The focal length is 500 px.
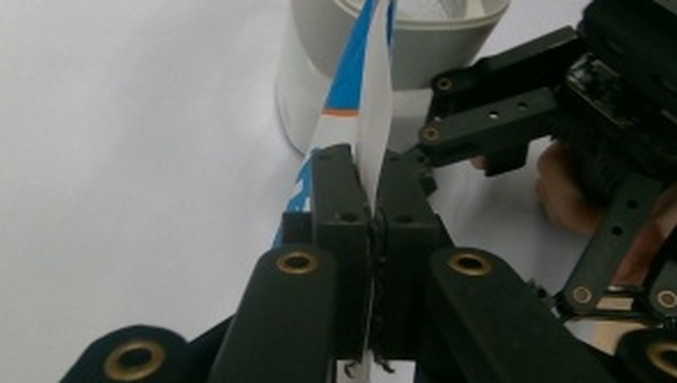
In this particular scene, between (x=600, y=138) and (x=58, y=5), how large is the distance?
0.273 meters

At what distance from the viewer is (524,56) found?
0.184 metres

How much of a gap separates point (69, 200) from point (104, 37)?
0.318 feet

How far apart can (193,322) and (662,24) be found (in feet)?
0.641

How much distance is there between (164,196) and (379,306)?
0.172m

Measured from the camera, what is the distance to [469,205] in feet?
0.887

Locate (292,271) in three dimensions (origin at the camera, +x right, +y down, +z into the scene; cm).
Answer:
(-0.7, 1.2, 7.5)

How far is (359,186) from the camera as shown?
0.100 meters

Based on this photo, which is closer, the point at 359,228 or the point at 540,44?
the point at 359,228

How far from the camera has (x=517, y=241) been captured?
267 millimetres

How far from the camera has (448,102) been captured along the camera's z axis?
19.0 cm

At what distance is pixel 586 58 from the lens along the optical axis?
174 mm

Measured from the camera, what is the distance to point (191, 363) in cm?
6.1

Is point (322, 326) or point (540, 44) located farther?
point (540, 44)

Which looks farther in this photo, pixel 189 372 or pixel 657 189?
pixel 657 189

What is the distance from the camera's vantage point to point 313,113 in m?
0.222

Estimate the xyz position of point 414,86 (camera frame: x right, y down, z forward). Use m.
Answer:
(0.030, -0.042, 0.201)

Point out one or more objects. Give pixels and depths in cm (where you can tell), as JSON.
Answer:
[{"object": "open jar", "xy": [398, 33]}, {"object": "thin pouch", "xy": [375, 97], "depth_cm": 10.3}]
